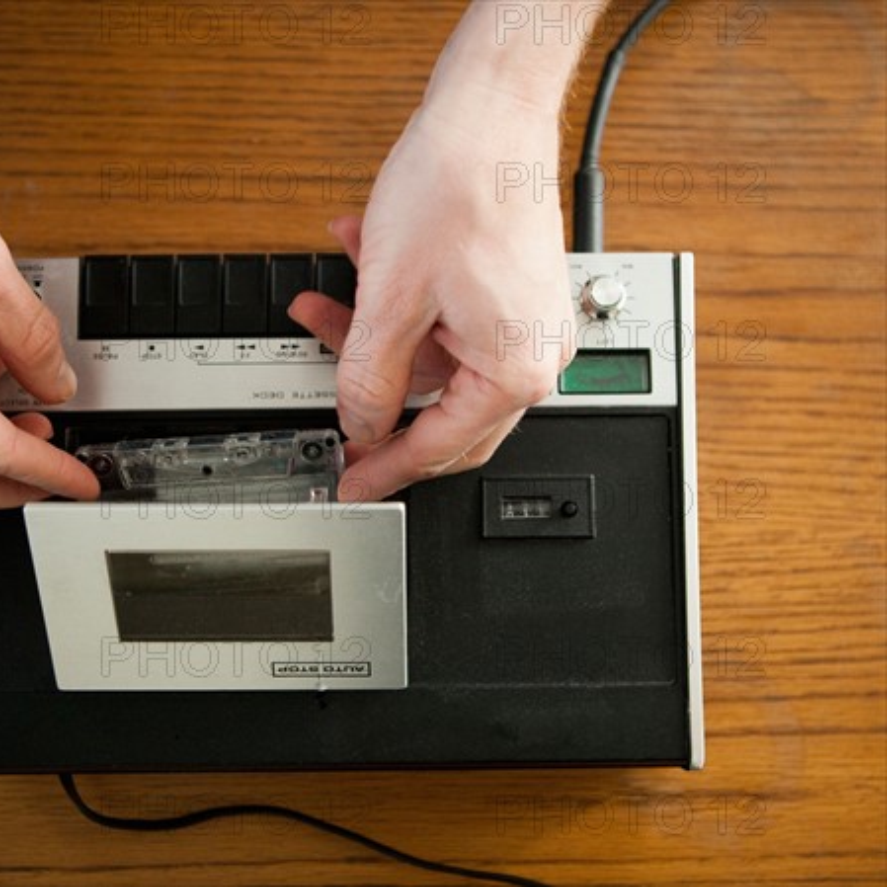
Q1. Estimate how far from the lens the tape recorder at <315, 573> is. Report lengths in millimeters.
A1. approx. 615 mm

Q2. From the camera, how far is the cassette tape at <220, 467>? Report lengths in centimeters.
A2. approx. 64.7 cm

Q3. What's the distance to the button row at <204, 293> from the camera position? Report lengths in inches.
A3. approx. 26.4 in

